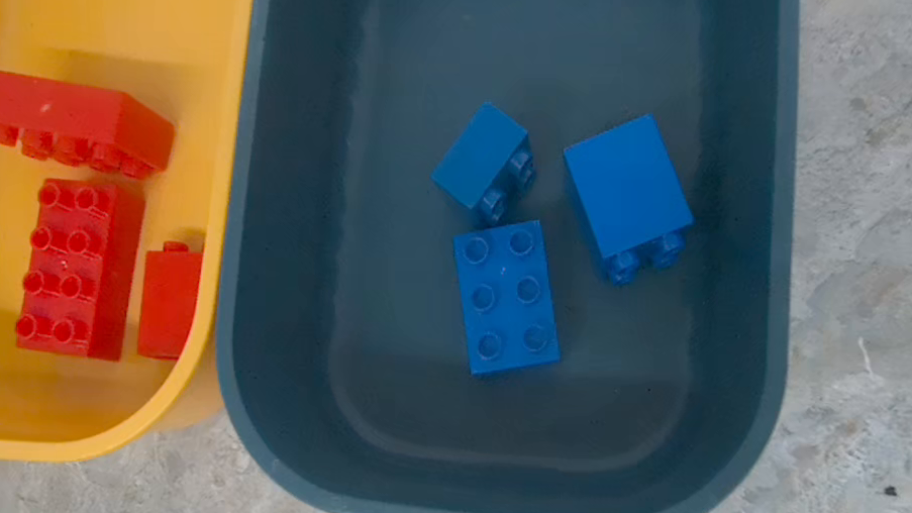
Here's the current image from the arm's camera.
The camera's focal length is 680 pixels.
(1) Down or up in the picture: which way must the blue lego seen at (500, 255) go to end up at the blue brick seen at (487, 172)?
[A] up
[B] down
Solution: [A]
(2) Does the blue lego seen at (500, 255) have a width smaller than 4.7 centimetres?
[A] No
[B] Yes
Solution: [B]
